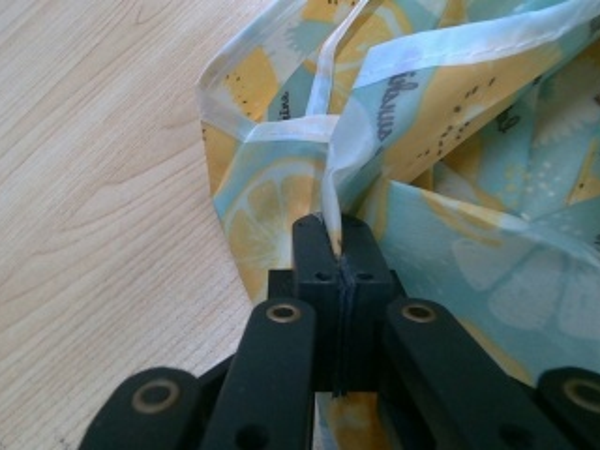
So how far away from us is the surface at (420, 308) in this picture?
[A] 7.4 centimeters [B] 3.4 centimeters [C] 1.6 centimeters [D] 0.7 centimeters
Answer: A
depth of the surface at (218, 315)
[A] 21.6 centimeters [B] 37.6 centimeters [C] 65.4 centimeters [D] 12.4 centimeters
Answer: D
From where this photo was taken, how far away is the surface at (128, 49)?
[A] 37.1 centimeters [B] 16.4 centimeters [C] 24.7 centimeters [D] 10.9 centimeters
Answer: B
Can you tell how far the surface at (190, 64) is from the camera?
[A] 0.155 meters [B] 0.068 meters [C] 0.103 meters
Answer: A
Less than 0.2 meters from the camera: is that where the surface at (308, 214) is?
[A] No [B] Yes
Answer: B
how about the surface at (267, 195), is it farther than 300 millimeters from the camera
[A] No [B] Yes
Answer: A
